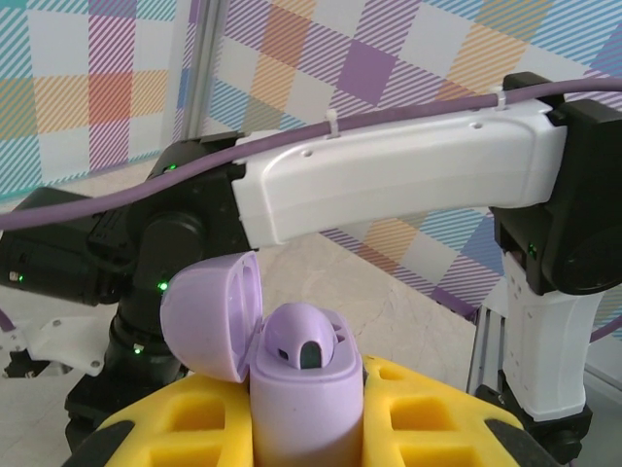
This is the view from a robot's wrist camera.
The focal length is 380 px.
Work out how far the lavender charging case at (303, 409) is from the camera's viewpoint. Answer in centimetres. About 5.8cm.
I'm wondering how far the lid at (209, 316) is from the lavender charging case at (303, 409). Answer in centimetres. Straight line: 2.0cm.
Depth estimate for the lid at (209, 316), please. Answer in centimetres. I'd say 6.0cm.
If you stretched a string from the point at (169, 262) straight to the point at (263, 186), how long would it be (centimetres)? 6.9cm or so.
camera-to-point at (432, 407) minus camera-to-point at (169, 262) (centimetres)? About -14.9cm.
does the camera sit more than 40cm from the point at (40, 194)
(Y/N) N
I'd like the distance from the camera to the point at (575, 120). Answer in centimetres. Looks like 19.0cm.
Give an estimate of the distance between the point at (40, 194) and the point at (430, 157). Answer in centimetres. It's about 24.0cm.
